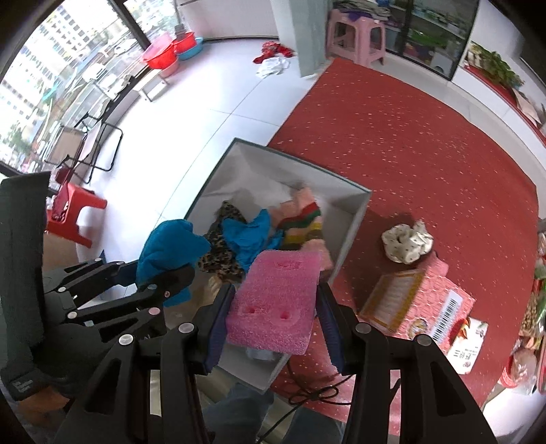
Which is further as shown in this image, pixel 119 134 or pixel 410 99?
pixel 119 134

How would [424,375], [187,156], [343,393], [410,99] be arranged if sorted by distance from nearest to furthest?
[424,375]
[343,393]
[410,99]
[187,156]

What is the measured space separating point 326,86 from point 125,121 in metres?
1.92

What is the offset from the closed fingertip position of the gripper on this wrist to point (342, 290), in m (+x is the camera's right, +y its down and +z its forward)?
(0.099, 0.050, 0.169)

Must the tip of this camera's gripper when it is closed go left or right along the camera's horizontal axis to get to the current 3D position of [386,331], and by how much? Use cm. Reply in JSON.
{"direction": "right", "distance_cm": 10.4}

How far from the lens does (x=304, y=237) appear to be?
0.893 feet

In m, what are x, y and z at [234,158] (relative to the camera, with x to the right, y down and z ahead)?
(-0.061, -0.112, 0.296)

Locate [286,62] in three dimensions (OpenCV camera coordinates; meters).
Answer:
(0.083, -1.249, 1.161)

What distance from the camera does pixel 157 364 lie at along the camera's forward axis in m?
0.06

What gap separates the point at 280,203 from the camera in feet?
1.11

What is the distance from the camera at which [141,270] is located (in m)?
0.13

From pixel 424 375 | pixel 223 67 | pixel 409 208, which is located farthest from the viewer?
pixel 223 67

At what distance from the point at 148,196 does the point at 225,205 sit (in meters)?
1.00

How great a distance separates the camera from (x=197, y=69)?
52.90 inches

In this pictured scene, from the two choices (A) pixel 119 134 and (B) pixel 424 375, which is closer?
(B) pixel 424 375

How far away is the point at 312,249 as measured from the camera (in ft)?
0.81

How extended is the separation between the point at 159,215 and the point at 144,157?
51.2 centimetres

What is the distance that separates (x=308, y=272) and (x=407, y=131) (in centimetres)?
41.0

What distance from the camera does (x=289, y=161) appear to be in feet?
0.86

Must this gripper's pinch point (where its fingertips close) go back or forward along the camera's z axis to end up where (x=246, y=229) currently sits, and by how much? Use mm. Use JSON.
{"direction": "forward", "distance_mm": 140}

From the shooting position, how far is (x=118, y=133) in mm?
1332

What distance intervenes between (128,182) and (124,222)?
281mm

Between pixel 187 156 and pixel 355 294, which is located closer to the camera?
pixel 355 294

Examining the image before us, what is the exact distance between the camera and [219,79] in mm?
1231

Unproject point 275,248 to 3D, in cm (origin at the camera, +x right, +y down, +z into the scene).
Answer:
(0.1, 2.0, 26.7)

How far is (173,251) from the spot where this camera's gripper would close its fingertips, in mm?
77

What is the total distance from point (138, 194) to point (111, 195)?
337 millimetres
